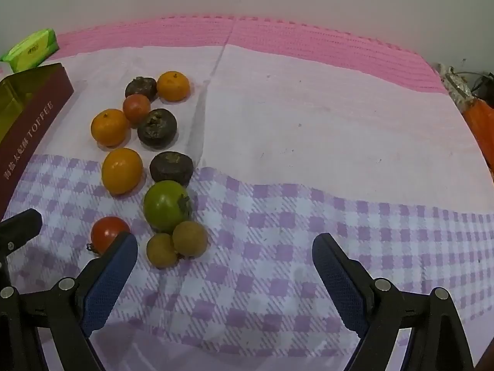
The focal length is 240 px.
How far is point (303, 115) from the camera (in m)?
0.26
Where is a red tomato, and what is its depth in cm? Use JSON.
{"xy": [104, 231], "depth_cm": 15.3}
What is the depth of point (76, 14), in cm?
42.3
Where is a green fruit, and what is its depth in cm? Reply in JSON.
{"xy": [166, 200], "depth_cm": 16.1}
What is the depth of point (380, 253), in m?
0.16
